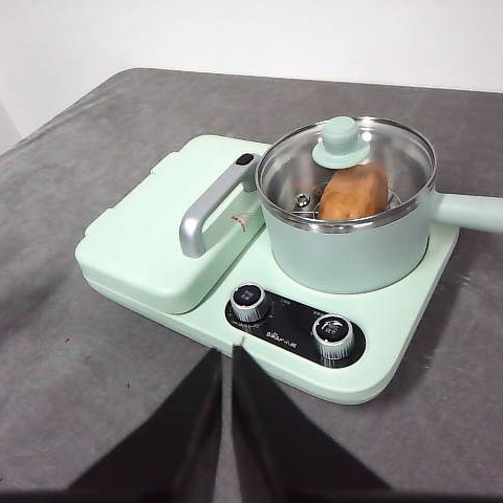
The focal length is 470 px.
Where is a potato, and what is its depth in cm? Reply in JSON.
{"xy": [352, 195], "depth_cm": 40.9}
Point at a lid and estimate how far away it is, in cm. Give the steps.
Pixel: (344, 157)
Edge pixels: (256, 174), (434, 174)
Apparent size = 434 - 256 = 178 px
True size ≈ 15.4 cm
Depth = focal length · true size / apparent size = 470 · 15.4 / 178 = 40.7 cm
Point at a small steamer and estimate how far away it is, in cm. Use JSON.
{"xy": [347, 246], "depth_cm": 39.2}
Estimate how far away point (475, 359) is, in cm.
42.2
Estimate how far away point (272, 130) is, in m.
0.770
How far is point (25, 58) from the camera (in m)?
1.318
